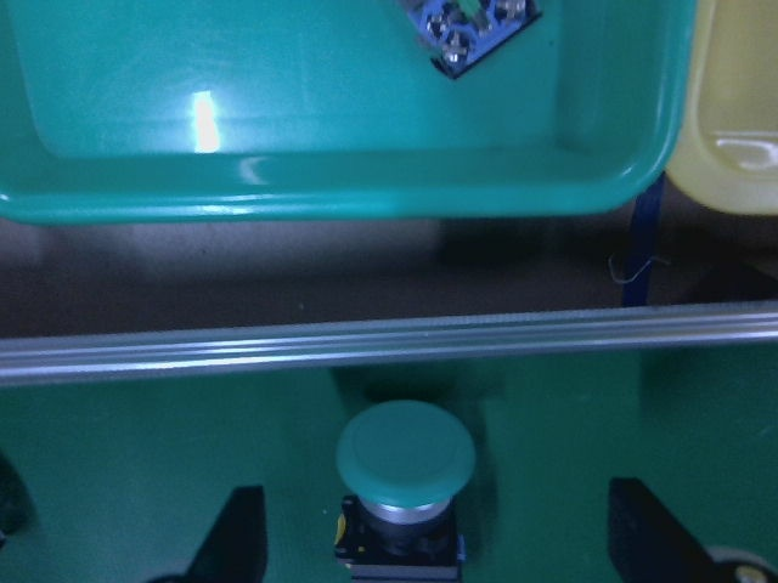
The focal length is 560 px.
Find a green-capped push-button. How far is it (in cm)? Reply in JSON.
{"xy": [406, 454], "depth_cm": 16.9}
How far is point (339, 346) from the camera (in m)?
0.179
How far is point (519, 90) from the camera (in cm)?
20.3
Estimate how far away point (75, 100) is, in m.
0.209
